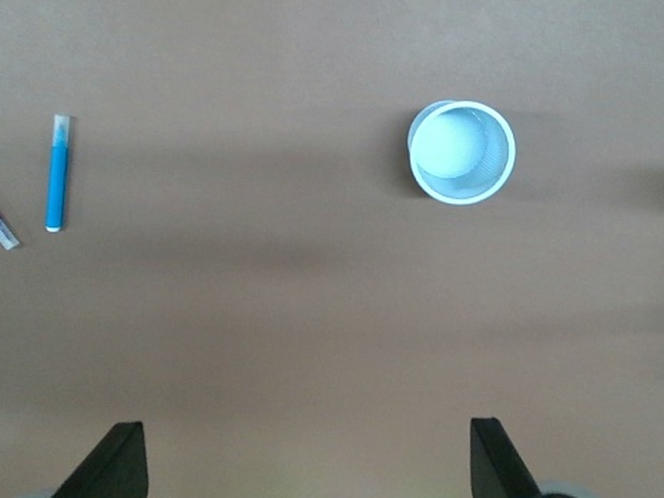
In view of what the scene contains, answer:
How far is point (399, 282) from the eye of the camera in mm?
610

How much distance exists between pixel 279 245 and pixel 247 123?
5.39 inches

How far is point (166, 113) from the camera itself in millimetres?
579

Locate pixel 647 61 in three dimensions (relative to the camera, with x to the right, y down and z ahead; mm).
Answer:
(305, -181, 515)

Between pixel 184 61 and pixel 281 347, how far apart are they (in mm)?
333

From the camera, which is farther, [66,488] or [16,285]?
[16,285]

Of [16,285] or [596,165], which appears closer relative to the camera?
[596,165]

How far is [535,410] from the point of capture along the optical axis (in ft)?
2.104

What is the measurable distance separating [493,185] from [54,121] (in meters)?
0.463

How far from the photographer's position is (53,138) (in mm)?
600

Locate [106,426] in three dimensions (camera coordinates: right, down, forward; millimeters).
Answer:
(-286, 224, 711)

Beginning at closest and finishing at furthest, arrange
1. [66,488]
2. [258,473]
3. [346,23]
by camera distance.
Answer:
[66,488] → [346,23] → [258,473]

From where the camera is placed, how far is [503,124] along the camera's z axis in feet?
1.506

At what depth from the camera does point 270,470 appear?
2.312 feet

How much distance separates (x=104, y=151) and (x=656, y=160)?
0.577 m

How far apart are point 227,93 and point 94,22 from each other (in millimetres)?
153

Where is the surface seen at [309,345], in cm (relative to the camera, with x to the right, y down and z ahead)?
(-2.5, 11.1, 64.5)

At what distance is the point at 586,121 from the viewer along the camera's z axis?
538 millimetres

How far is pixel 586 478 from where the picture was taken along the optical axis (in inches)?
26.07

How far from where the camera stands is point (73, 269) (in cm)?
64.8

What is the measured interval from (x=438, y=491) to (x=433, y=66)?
0.507 metres

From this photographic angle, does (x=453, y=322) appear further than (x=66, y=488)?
Yes

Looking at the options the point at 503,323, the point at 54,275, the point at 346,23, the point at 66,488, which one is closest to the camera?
the point at 66,488
